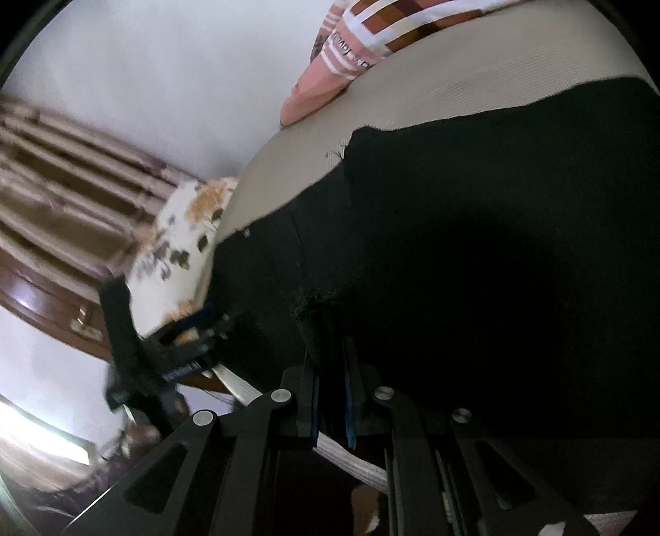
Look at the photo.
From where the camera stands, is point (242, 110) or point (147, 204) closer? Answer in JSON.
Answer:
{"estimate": "point (242, 110)"}
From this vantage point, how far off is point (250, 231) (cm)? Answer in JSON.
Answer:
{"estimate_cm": 32.2}
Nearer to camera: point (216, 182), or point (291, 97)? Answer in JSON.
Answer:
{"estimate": "point (291, 97)"}
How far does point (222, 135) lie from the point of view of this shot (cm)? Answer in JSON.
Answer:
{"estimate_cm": 79.6}
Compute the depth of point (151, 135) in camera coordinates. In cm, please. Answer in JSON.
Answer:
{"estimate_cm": 77.5}
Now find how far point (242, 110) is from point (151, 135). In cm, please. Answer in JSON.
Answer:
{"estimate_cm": 50.9}
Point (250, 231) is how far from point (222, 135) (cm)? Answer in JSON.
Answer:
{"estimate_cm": 74.2}
